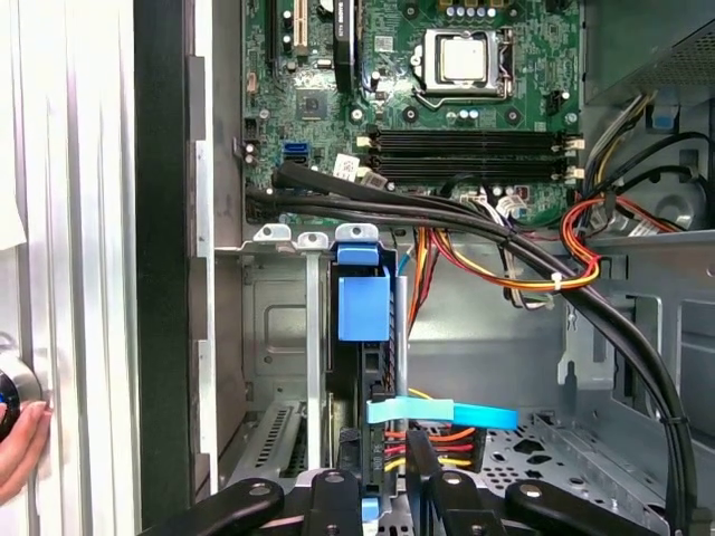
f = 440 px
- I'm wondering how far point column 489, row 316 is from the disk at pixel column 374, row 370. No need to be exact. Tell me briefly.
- ~18 centimetres
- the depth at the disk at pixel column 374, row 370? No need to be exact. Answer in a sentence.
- The camera is 19 centimetres from the disk at pixel column 374, row 370.
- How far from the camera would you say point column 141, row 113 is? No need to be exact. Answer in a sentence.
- I'd say 16 centimetres.
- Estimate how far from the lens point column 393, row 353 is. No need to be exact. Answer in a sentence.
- It's about 19 centimetres away.
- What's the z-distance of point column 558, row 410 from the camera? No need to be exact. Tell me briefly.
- 34 centimetres.
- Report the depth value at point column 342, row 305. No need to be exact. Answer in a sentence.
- It's about 18 centimetres away.
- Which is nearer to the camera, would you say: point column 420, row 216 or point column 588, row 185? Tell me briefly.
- Point column 420, row 216, by the look of it.
